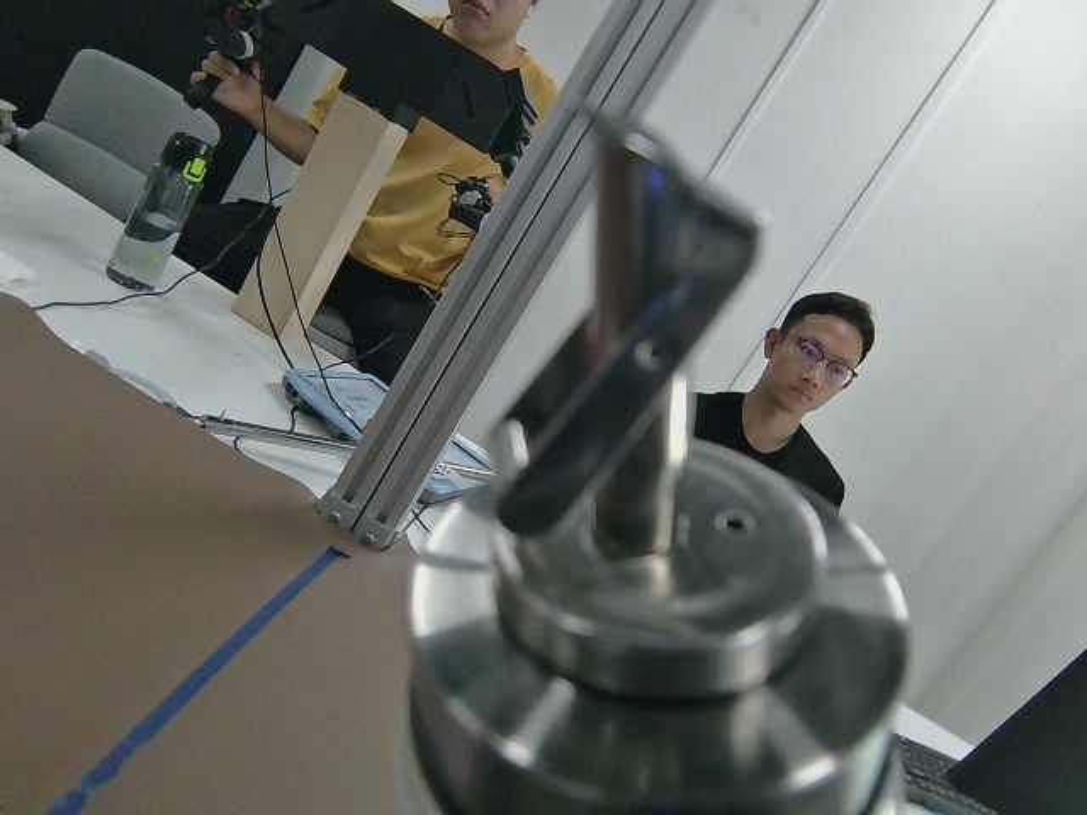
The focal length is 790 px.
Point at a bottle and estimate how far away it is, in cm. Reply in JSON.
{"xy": [175, 179], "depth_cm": 110.6}
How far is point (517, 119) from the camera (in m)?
1.204
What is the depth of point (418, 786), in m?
0.157
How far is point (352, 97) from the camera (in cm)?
121.4
